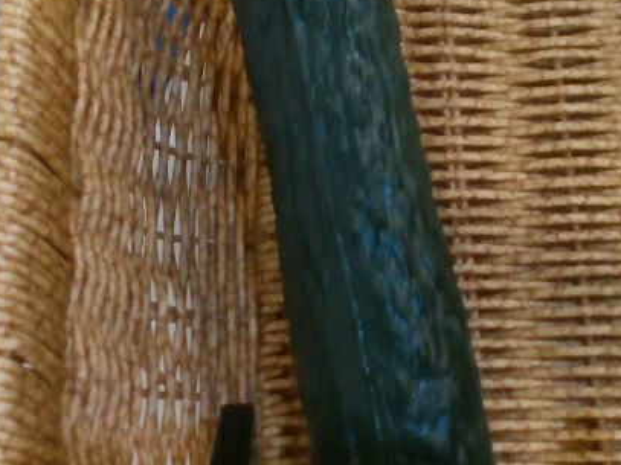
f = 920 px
distance from camera to the surface at <415, 448>: 181mm
the surface at <312, 206> depth from viewpoint: 193mm
the surface at <331, 369> → the surface at <193, 23> length: 110mm
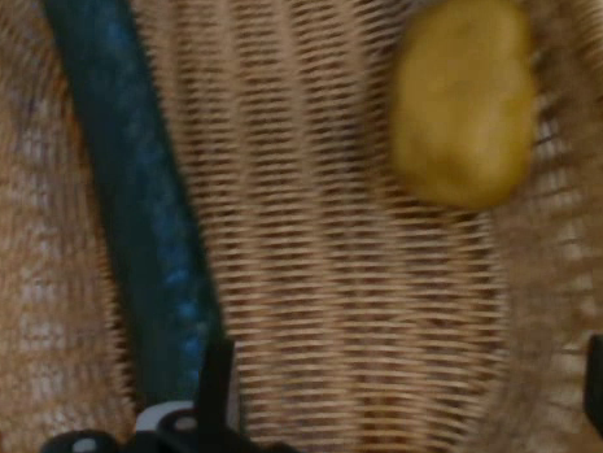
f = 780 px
distance from camera to the surface at <415, 166>: 324mm
the surface at <366, 251> depth from viewpoint: 340mm
the surface at <173, 362> → the surface at <378, 299> length: 95mm
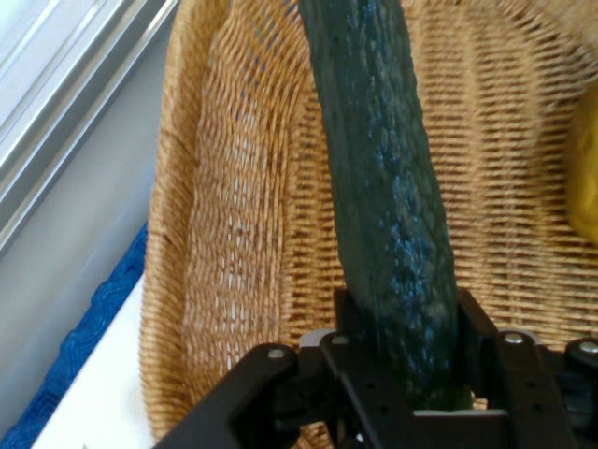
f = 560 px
distance from camera to the surface at <169, 110>: 251mm
the surface at <510, 152> depth from viewpoint: 288mm
the surface at <512, 57> → the surface at <510, 152> length: 56mm
